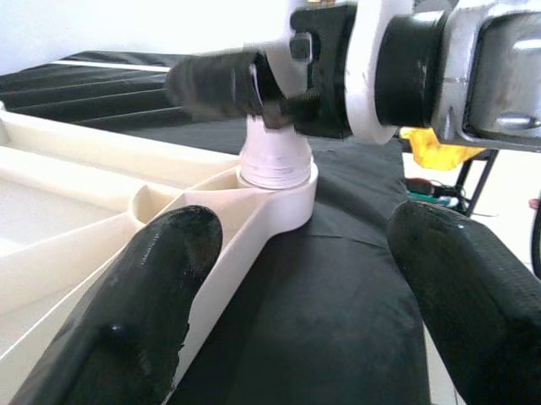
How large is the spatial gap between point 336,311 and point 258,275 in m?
0.06

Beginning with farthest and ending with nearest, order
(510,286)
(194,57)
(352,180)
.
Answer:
(352,180), (194,57), (510,286)

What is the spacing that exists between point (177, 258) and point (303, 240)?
202 millimetres

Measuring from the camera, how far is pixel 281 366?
0.18 metres

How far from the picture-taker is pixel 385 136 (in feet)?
0.47

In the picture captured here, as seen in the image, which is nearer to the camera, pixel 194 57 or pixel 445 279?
pixel 445 279

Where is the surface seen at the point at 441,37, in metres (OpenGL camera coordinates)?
(0.054, 0.054, -0.110)

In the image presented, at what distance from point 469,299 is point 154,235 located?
0.216 feet

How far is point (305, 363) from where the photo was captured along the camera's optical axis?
0.18 metres

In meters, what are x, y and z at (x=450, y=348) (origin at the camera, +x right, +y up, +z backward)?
(0.036, -0.030, -0.070)

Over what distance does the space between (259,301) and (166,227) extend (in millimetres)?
152

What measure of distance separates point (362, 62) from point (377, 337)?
0.15 meters

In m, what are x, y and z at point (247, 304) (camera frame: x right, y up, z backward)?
(-0.018, -0.066, -0.217)

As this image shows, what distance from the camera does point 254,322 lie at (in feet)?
0.67

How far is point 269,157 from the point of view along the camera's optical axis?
25.2 centimetres

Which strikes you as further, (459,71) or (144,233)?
(459,71)

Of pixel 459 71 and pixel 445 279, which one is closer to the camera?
pixel 445 279

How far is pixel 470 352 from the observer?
0.06 m

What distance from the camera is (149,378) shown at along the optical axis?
63 mm

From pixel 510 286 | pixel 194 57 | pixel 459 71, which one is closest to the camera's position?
pixel 510 286

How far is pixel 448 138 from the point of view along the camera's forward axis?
0.12 m

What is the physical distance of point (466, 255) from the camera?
6.8cm
